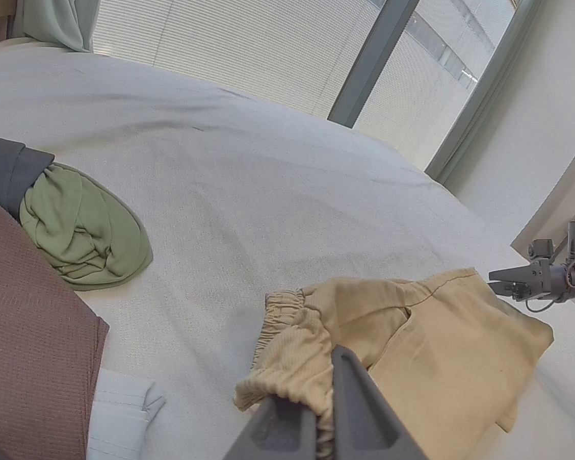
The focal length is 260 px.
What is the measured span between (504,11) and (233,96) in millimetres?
2197

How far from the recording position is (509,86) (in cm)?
138.5

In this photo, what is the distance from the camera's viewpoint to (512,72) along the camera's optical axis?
134.3 cm

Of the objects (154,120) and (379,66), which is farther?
(379,66)

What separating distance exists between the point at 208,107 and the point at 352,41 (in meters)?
1.044

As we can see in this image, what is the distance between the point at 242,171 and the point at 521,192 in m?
1.995

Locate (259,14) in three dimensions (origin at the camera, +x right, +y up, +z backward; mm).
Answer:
(-148, 950, -957)

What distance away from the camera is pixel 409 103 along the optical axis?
149.8 centimetres

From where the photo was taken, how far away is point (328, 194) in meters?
0.514

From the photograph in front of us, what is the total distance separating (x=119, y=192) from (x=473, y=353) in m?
0.398

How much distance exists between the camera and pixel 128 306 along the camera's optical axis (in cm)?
19.6

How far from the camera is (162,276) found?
0.232m

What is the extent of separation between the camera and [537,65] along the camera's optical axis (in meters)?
1.182

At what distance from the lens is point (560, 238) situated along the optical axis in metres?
1.586

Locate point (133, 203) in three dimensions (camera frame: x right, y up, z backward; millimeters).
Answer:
(-177, 28, -282)

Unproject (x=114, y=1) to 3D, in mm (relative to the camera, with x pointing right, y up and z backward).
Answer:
(-682, 830, -685)

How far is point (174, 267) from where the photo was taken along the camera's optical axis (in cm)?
24.5

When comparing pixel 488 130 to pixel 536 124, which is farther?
pixel 488 130

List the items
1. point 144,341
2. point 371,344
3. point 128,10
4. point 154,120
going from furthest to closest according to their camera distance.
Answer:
point 128,10 → point 154,120 → point 144,341 → point 371,344

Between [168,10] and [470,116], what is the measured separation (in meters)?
1.983

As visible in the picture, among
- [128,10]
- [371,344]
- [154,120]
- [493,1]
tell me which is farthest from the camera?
[493,1]

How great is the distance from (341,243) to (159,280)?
0.255 meters

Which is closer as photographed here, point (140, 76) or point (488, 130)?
point (140, 76)
